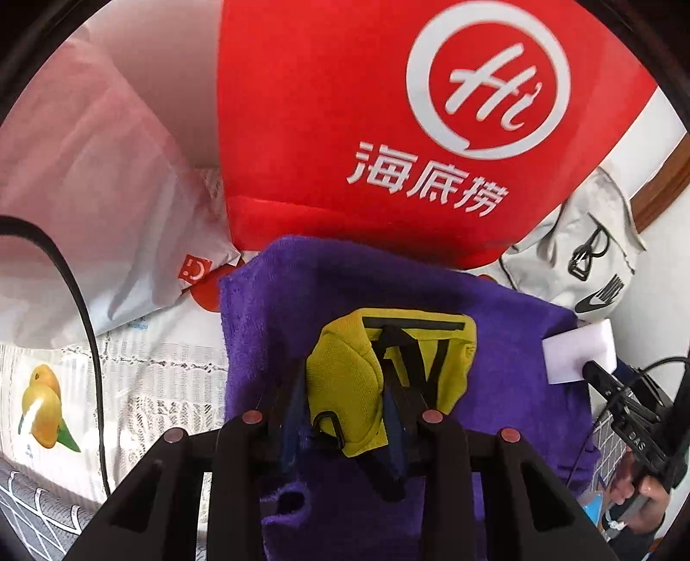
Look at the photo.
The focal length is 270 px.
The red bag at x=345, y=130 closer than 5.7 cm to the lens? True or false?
false
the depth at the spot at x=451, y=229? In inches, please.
6.4 in
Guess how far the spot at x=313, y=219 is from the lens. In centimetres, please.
15.3 cm
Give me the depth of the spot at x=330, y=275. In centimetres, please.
15.7 cm
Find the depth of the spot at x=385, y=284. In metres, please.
0.167 m
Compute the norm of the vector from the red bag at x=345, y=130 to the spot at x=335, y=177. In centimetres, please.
2.9 cm
